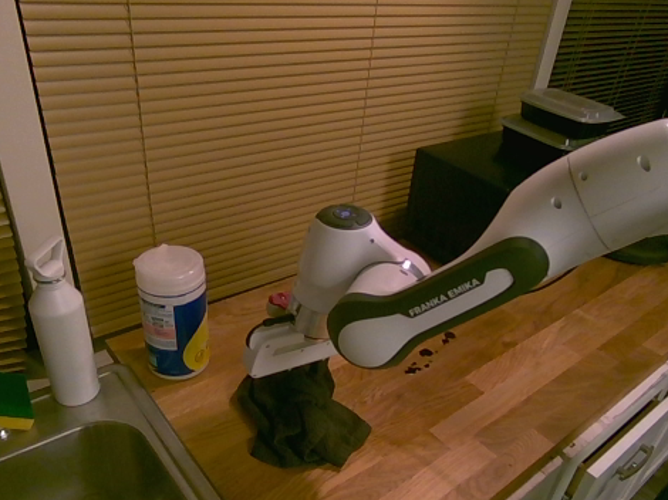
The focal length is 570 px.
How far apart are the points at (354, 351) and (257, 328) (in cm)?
17.2
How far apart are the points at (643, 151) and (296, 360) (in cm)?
50.8
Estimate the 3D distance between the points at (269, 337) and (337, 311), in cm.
15.0
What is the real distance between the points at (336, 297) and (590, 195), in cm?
32.8
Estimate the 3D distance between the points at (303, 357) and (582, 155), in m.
0.457
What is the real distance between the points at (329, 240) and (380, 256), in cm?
6.7
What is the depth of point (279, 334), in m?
0.771
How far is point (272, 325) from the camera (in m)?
0.765
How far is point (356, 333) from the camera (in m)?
0.633
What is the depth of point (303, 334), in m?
0.792
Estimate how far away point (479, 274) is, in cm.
57.0
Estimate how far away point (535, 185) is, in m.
0.577
